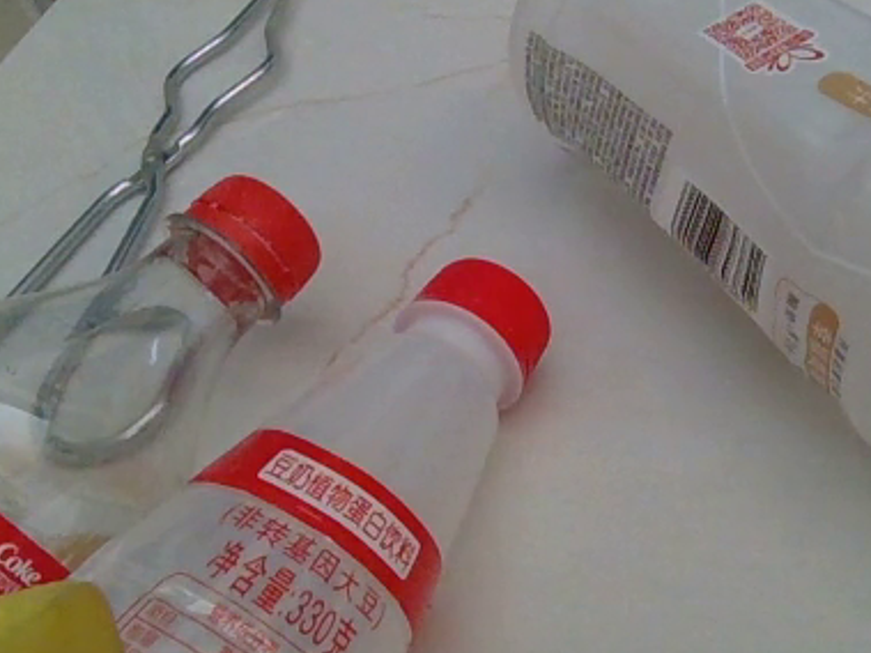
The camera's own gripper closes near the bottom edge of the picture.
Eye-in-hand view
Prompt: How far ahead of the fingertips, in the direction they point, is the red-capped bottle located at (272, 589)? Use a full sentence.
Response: The forward distance from the fingertips along the gripper's pointing direction to the red-capped bottle located at (272, 589) is 2.4 centimetres.

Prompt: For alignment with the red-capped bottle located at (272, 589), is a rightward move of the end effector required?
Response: No

